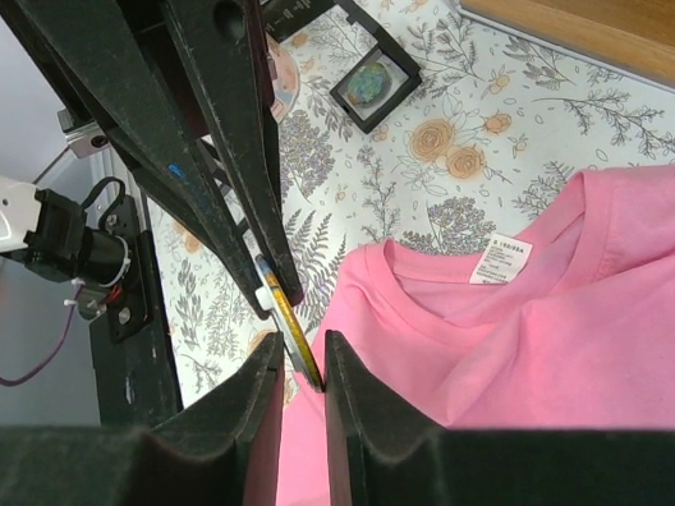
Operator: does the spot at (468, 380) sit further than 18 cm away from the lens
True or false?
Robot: True
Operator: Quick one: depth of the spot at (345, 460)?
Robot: 6.4 cm
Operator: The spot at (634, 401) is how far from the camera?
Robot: 29.9 cm
